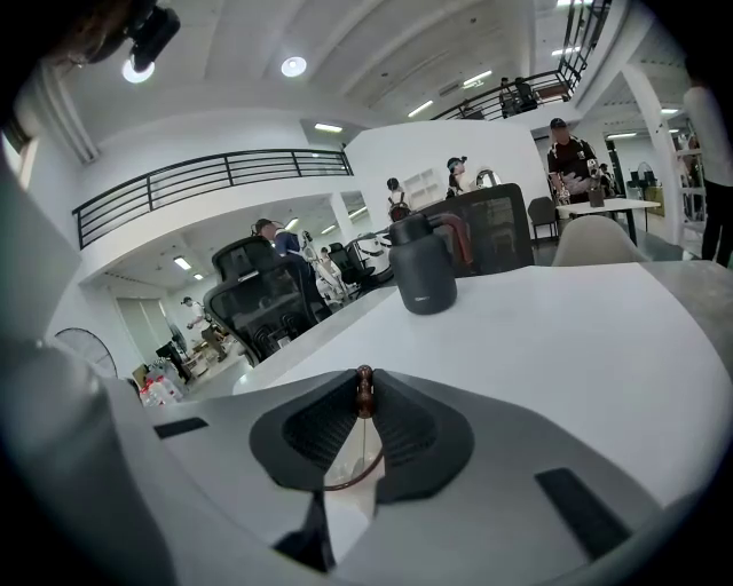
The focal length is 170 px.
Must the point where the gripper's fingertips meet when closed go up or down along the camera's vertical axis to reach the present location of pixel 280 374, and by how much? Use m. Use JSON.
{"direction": "down", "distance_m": 0.146}

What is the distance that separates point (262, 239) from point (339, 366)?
2.314ft

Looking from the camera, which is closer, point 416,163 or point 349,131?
point 416,163

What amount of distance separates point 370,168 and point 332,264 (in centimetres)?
242.9

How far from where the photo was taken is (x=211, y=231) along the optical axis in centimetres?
265.3

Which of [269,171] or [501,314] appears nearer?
[501,314]

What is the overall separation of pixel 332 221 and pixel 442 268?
4951 mm

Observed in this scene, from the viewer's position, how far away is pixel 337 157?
3.879 m

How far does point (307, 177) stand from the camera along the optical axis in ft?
10.702

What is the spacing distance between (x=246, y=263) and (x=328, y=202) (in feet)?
13.203

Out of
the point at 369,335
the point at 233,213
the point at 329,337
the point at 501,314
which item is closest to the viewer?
the point at 501,314

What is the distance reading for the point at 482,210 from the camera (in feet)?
1.446

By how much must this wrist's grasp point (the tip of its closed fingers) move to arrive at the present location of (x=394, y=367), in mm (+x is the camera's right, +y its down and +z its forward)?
(48, 71, 154)

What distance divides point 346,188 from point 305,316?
3.951 meters

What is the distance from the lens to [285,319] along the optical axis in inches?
33.22

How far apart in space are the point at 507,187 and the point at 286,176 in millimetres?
4070

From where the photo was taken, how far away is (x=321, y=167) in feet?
11.875

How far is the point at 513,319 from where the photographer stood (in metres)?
0.243

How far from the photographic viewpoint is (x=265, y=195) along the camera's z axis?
2735 mm

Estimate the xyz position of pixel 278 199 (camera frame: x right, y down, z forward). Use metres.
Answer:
(-1.733, -1.749, 2.904)

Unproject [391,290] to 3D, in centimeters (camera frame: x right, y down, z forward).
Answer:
(8.6, -0.1, 66.6)

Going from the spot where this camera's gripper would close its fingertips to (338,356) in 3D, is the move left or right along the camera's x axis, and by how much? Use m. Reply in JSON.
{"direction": "left", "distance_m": 0.058}

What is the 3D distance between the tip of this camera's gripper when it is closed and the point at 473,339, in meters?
0.227

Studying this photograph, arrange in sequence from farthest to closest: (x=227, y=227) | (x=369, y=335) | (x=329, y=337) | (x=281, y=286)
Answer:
(x=227, y=227) → (x=281, y=286) → (x=329, y=337) → (x=369, y=335)

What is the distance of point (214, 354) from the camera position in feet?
11.436

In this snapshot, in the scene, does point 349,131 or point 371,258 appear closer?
point 371,258

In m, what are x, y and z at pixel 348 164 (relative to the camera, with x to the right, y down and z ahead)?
(-0.525, -3.303, 3.939)
